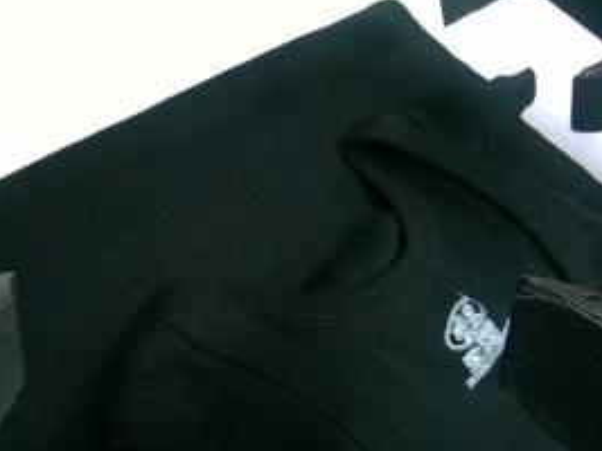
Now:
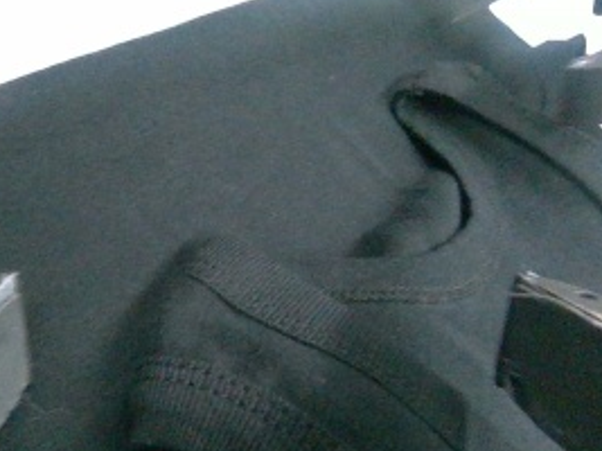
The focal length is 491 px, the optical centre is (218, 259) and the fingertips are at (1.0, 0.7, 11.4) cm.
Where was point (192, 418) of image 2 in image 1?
[152, 427]
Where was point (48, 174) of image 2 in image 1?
[45, 242]
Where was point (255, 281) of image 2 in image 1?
[208, 318]
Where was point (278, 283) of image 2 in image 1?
[227, 319]
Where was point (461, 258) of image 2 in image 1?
[393, 286]
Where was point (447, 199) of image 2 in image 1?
[386, 236]
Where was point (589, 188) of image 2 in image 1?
[516, 216]
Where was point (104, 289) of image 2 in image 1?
[92, 332]
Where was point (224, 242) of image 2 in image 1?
[186, 288]
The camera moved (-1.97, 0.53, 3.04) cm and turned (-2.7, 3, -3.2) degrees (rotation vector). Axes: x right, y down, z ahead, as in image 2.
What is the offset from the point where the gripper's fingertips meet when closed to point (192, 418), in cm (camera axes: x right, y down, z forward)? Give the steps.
Match in image 1: (152, 427)
Lens distortion: small
Corrected for the turn = (152, 427) rotated by (2.7, -3, 3.2) degrees = (118, 398)
Disparity in x = 118 − 192 = -74 px
Pixels from centre = 118 − 218 = -100 px
Depth = (focal length × move right − pixels from centre × move ahead) ÷ disparity = (491 × (-1.97) − (-100) × 3.04) ÷ (-74) = (-967.27 − (-304)) ÷ (-74) = -663.27 ÷ (-74) = 9.0 cm
Right of the camera = (x − centre x) × depth ÷ focal length = (192 − 218) × 9.0 ÷ 491 = -0.5 cm
Down from the camera = (y − centre y) × depth ÷ focal length = (418 − 259) × 9.0 ÷ 491 = 2.9 cm
Offset = (right, down, depth) − fingertips = (-0.5, 2.9, 9.0) − (1.0, 0.7, 11.4) = (-1.5, 2.2, -2.4) cm
Between the fingers? maybe
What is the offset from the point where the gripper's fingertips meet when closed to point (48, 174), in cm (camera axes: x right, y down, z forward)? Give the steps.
Match in image 1: (45, 242)
Lens distortion: small
Corrected for the turn = (45, 242) rotated by (2.7, -3, 3.2) degrees = (17, 208)
Disparity in y = 208 − 174 = 34 px
Pixels from centre = 208 − 259 = -51 px
Depth = (focal length × move down − pixels from centre × move ahead) ÷ disparity = (491 × 0.53 − (-51) × 3.04) ÷ 34 = (260.23 − (-155.04)) ÷ 34 = 415.27 ÷ 34 = 12.2 cm
Right of the camera = (x − centre x) × depth ÷ focal length = (48 − 218) × 12.2 ÷ 491 = -4.2 cm
Down from the camera = (y − centre y) × depth ÷ focal length = (174 − 259) × 12.2 ÷ 491 = -2.1 cm
Offset = (right, down, depth) − fingertips = (-4.2, -2.1, 12.2) − (1.0, 0.7, 11.4) = (-5.2, -2.8, 0.8) cm
Between the fingers? no
